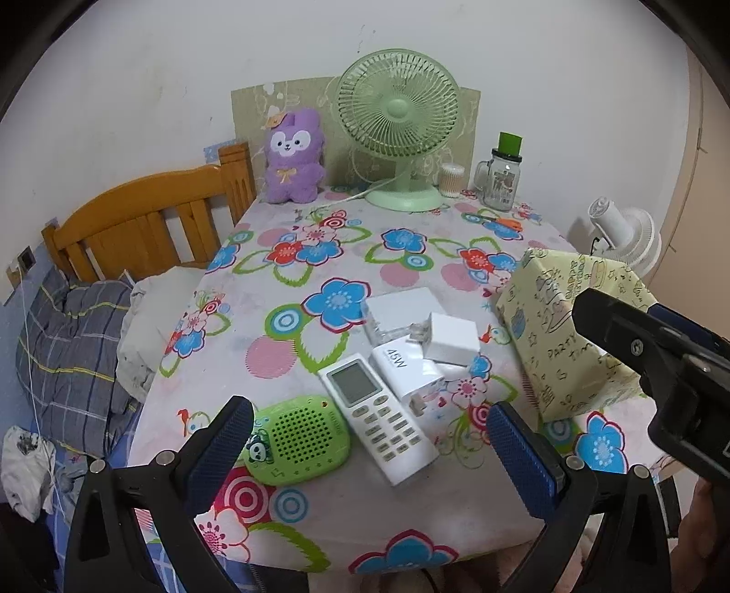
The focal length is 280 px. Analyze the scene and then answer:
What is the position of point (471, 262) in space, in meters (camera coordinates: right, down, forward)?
(0.159, -0.088, 0.410)

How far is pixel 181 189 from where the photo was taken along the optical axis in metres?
0.556

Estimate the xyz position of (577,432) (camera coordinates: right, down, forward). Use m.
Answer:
(0.212, 0.115, 0.210)

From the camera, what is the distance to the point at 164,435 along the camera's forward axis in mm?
204

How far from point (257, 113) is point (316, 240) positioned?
401mm

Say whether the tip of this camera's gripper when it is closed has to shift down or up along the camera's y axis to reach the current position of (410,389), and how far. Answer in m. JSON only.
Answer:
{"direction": "down", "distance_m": 0.024}

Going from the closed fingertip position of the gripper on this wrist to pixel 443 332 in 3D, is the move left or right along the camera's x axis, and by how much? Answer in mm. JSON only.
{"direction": "right", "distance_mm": 66}

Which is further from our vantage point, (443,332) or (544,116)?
(544,116)

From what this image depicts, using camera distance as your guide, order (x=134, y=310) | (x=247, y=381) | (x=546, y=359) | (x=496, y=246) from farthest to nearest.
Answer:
(x=134, y=310), (x=496, y=246), (x=247, y=381), (x=546, y=359)

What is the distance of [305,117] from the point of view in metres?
0.495

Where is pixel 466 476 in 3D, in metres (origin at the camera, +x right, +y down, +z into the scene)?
(0.080, 0.129, 0.194)

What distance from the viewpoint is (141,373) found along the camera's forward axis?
38.3cm

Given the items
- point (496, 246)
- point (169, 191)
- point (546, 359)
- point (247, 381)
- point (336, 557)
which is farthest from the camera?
point (169, 191)

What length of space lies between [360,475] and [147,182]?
0.831 m

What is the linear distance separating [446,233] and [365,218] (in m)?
0.154

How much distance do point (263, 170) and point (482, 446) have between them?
2.359ft

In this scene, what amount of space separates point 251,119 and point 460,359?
0.680 m

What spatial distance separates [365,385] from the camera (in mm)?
238

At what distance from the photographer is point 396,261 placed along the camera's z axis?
40.3cm

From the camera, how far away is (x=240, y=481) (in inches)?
7.30

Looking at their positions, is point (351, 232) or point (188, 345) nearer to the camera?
point (188, 345)

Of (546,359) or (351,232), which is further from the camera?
(351,232)

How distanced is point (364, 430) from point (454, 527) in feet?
0.359

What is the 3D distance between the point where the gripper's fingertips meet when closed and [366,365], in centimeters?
12.2

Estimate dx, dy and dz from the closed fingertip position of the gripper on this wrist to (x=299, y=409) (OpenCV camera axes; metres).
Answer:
(-0.060, 0.045, 0.101)

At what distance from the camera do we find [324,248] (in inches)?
16.93

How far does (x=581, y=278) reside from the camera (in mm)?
275
